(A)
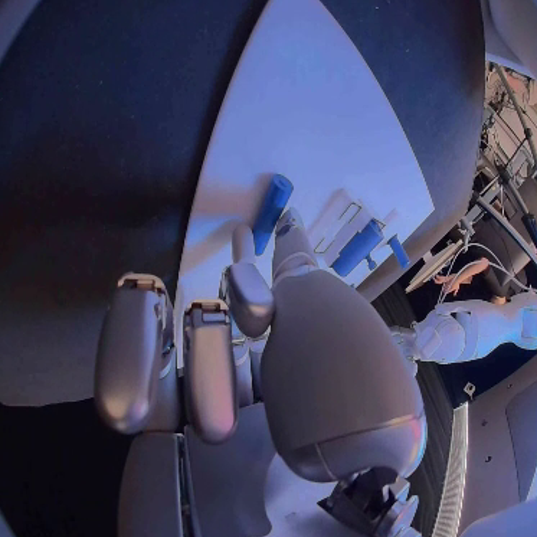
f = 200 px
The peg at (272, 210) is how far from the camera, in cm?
12.1 centimetres
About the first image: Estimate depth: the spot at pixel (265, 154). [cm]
10.3 centimetres
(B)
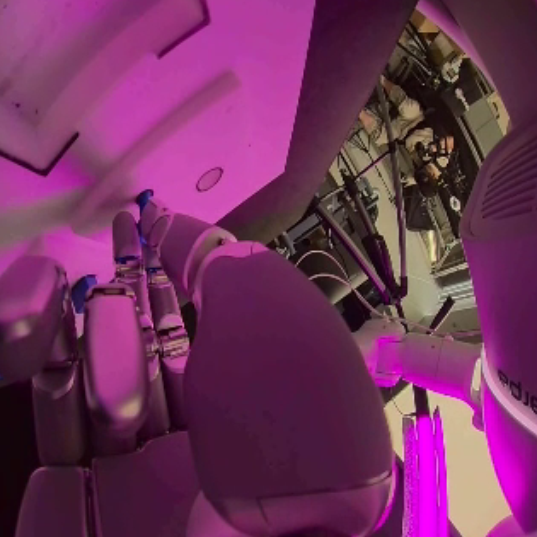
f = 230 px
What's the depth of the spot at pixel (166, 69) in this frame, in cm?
7.3 centimetres
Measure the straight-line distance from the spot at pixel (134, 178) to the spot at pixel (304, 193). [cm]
38.3 centimetres
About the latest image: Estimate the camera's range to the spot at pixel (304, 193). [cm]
45.1 centimetres
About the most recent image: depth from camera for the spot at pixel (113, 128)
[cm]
7.5 centimetres
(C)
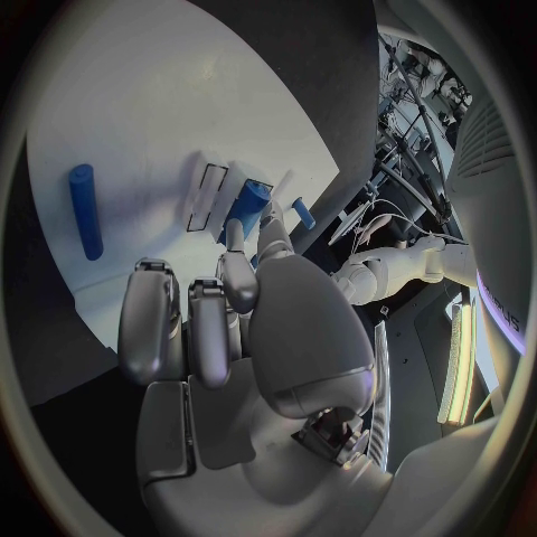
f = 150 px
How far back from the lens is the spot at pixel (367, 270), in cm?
31.0 centimetres
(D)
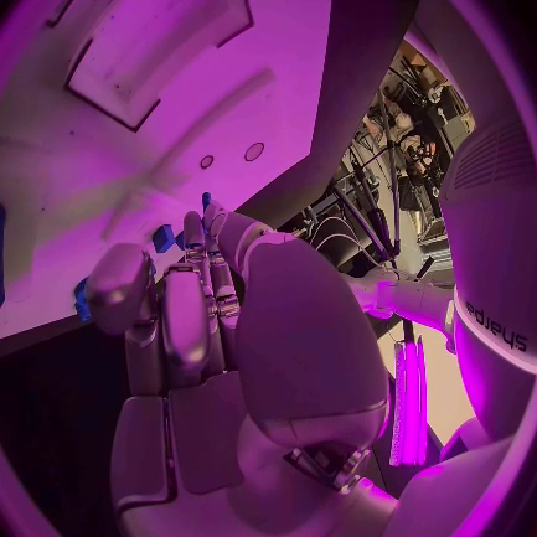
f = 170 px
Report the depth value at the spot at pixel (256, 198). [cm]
27.2 centimetres
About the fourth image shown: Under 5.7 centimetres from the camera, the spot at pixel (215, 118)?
No
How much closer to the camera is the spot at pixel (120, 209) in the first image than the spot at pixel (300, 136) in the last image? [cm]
9.5 centimetres
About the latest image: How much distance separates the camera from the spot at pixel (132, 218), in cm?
11.3 centimetres
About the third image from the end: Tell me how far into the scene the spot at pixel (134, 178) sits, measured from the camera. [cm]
10.4 centimetres
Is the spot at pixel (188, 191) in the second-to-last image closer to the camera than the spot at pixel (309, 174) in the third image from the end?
Yes
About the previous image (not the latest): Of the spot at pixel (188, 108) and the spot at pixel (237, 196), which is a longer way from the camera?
The spot at pixel (237, 196)
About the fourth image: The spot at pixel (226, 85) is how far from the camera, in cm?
7.8 centimetres
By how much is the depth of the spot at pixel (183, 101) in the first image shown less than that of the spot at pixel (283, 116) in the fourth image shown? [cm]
6.4 centimetres
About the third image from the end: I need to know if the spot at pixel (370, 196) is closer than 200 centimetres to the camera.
Yes
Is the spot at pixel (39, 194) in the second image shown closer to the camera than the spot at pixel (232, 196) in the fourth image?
Yes
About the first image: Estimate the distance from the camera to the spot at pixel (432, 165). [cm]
17.8 centimetres
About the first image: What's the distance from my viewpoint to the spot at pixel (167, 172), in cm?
8.9 centimetres
